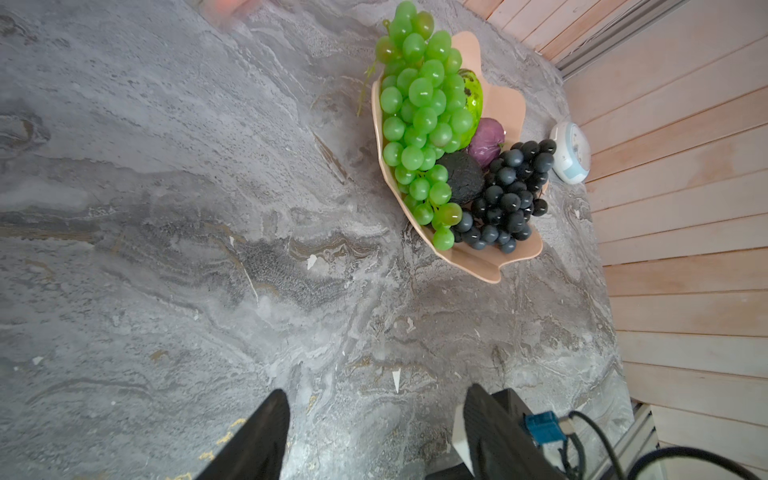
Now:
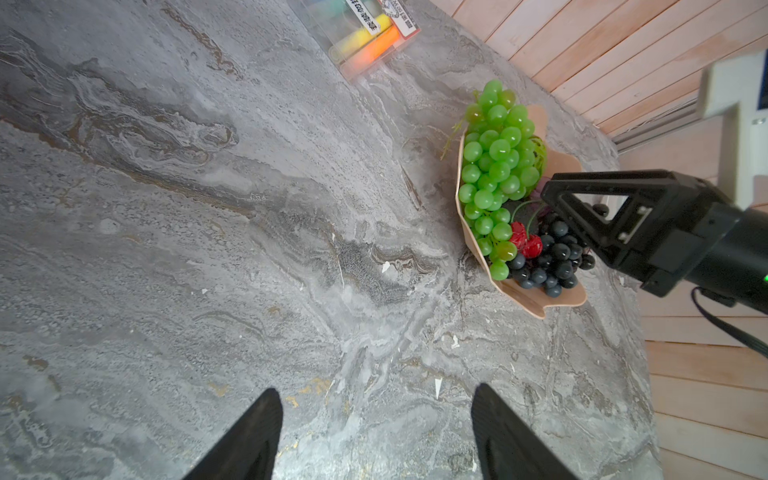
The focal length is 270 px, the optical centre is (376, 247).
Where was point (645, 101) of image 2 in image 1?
[584, 17]
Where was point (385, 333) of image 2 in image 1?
[322, 340]
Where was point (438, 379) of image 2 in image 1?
[396, 371]
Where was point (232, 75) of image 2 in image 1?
[15, 36]
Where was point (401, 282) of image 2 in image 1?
[334, 275]
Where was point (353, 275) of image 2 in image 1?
[269, 282]
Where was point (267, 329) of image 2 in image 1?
[154, 382]
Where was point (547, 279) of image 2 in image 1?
[499, 235]
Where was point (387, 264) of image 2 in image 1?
[312, 258]
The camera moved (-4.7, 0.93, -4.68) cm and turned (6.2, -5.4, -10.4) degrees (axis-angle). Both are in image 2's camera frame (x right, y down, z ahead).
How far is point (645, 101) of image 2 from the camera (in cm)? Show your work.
Same point in image 1: (584, 17)
Lens distortion: small, but non-square pixels can throw off triangulation
Depth ≈ 58.0 cm
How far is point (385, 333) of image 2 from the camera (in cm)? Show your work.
Same point in image 1: (322, 340)
Lens distortion: small
Without the rotation = (322, 340) rotated by (-6.2, 5.4, 10.4) degrees = (327, 362)
Parallax in x = 327 - 385 = -58 px
Pixels from centre = 327 - 376 = -49 px
Depth = (focal length × move right - pixels from centre × move ahead) / parallax = (270 × (-4.7) - (-49) × (-4.68)) / (-58) = (-1269 - 229.32) / (-58) = -1498.32 / (-58) = 25.8 cm
